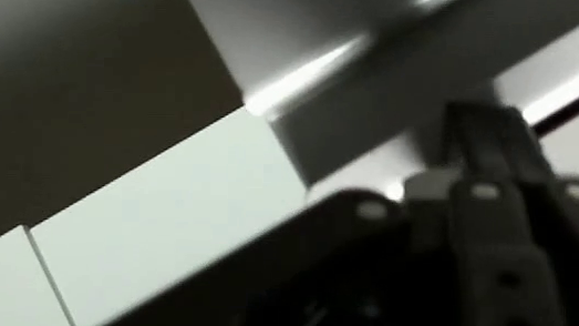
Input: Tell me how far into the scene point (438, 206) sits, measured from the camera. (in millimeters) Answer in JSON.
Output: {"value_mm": 130}
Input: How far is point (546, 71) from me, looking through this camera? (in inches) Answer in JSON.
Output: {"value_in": 6.5}
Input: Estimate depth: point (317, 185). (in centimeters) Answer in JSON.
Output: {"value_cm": 16.9}
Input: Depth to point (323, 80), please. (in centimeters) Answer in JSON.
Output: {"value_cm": 18.0}
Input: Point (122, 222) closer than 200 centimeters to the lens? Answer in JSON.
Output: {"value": true}
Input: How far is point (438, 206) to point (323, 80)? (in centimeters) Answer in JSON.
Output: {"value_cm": 5.8}
